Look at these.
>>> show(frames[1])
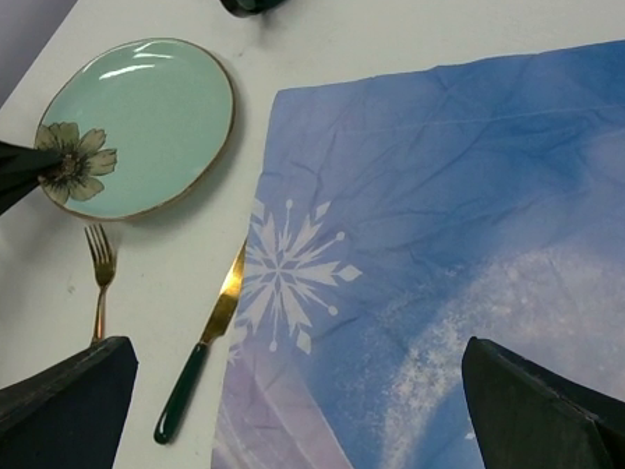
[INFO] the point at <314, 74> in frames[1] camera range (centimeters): 48.3
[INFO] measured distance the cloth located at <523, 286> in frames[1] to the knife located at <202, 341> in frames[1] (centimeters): 23.8
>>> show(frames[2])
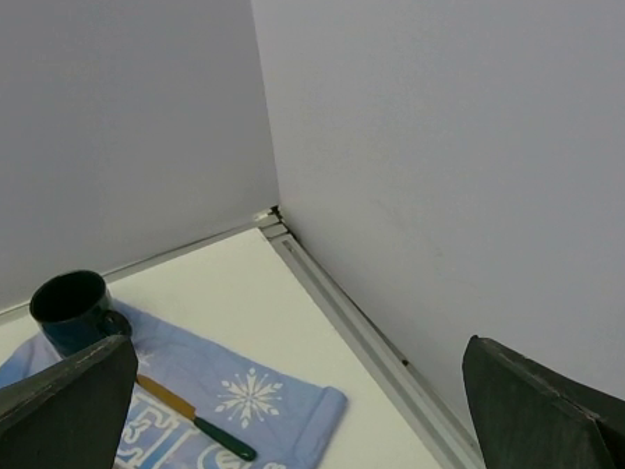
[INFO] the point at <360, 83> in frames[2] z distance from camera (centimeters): 53.0
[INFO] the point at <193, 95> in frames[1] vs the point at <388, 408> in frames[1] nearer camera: point at <388, 408> in frames[1]
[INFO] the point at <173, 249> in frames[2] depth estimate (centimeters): 83.0
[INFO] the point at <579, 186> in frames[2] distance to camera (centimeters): 34.1
